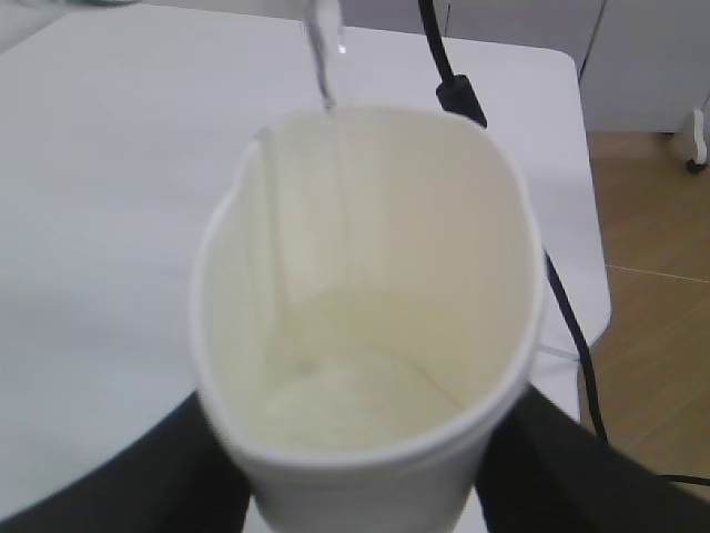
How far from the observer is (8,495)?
246 mm

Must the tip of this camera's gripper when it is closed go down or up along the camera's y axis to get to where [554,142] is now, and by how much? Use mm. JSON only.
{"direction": "up", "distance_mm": 122}

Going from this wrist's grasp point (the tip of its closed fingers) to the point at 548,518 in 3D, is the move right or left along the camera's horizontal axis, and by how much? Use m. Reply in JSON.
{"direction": "right", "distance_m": 0.024}

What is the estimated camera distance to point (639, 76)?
150.8 centimetres

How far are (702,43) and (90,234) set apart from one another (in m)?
1.59

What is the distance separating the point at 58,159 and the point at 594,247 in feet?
1.36

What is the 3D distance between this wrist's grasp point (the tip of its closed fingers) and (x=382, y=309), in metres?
0.04

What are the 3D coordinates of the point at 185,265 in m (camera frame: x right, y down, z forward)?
(-0.110, 0.011, 0.356)

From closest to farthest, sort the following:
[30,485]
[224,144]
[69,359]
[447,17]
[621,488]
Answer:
[621,488] → [30,485] → [69,359] → [224,144] → [447,17]

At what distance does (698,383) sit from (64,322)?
112.3 cm

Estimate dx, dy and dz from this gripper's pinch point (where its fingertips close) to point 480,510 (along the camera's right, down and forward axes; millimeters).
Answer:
(54, 84, 124)

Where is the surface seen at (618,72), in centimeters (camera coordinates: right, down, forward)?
(72.3, -48.1, 151.2)

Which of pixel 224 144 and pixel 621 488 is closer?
pixel 621 488

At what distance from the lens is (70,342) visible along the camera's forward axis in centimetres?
31.0

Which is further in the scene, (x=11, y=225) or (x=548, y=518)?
(x=11, y=225)

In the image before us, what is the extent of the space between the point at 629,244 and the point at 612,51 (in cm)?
53.8

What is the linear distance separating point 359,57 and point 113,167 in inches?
11.41

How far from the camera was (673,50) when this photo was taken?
4.736 ft

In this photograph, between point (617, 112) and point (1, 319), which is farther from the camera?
point (617, 112)

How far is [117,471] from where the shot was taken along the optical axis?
7.4cm

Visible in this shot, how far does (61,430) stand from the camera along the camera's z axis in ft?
0.89

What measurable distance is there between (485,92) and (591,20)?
1.12 meters

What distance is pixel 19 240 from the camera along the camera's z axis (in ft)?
1.23

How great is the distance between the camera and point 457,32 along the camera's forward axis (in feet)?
5.03

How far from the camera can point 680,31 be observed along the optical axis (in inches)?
55.46

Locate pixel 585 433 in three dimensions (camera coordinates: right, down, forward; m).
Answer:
(0.035, 0.029, 0.085)

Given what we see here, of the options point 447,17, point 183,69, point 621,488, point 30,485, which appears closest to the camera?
point 621,488
